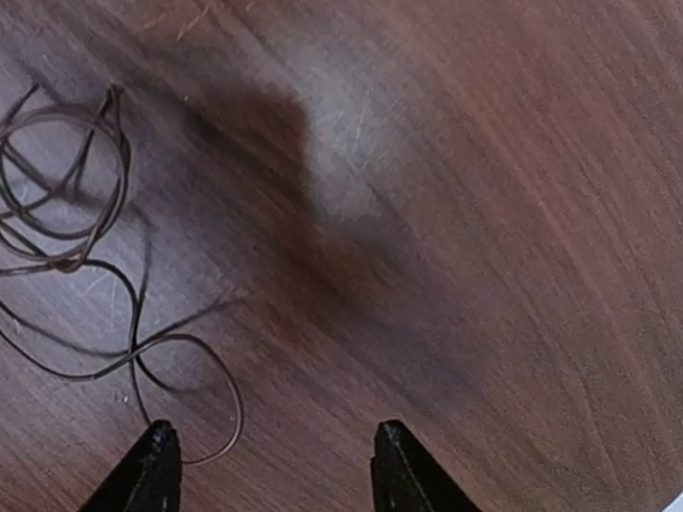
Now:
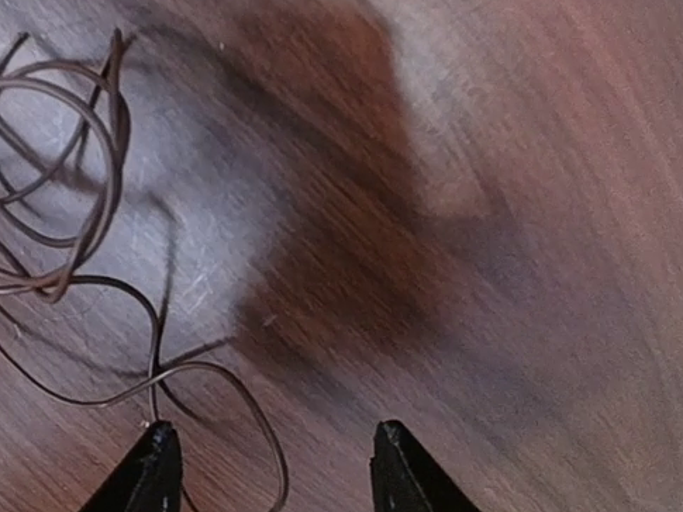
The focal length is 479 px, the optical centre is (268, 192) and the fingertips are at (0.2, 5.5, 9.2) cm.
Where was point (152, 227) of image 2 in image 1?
[134, 231]
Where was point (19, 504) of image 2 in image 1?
[3, 497]
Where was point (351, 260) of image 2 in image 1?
[281, 251]
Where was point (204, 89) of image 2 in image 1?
[173, 128]
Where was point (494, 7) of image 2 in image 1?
[378, 66]
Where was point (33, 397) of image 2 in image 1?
[26, 384]
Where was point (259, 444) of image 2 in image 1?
[218, 409]
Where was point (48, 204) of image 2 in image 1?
[51, 216]
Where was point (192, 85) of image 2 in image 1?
[164, 125]
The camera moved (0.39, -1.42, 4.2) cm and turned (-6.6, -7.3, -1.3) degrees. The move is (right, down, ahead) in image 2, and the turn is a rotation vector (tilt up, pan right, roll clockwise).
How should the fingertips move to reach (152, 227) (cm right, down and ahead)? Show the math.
In image 1: (134, 231)
Lens distortion: small
Corrected for the turn = (134, 231) rotated by (6.6, 7.3, 1.3) degrees = (198, 173)
Disparity in y = 173 - 227 = -54 px
Pixels from centre = 173 - 192 = -19 px
Depth = (focal length * move down - pixels from centre * move ahead) / disparity = (479 * (-1.42) - (-19) * 4.2) / (-54) = (-680.18 - (-79.8)) / (-54) = -600.38 / (-54) = 11.1 cm
Right of the camera = (x - centre x) * depth / focal length = (152 - 268) * 11.1 / 479 = -2.7 cm
Down from the camera = (y - centre y) * depth / focal length = (227 - 192) * 11.1 / 479 = 0.8 cm
From the fingertips = (right, down, depth) - fingertips = (-2.7, 0.8, 11.1) - (0.2, 5.5, 9.2) = (-2.9, -4.7, 1.9) cm
Would the fingertips close on that exact spot? no
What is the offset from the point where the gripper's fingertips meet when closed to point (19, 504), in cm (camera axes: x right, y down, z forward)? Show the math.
In image 1: (3, 497)
Lens distortion: large, but it has little effect on this depth
Corrected for the turn = (3, 497) rotated by (6.6, 7.3, 1.3) degrees = (85, 405)
Disparity in y = 405 - 504 = -99 px
Pixels from centre = 405 - 192 = 213 px
Depth = (focal length * move down - pixels from centre * move ahead) / disparity = (479 * (-1.42) - 213 * 4.2) / (-99) = (-680.18 - 894.6) / (-99) = -1574.78 / (-99) = 15.9 cm
Right of the camera ≈ -10.9 cm
Down from the camera ≈ 13.7 cm
From the fingertips = (right, down, depth) - fingertips = (-10.9, 13.7, 15.9) - (0.2, 5.5, 9.2) = (-11.1, 8.2, 6.7) cm
Would the fingertips close on that exact spot? no
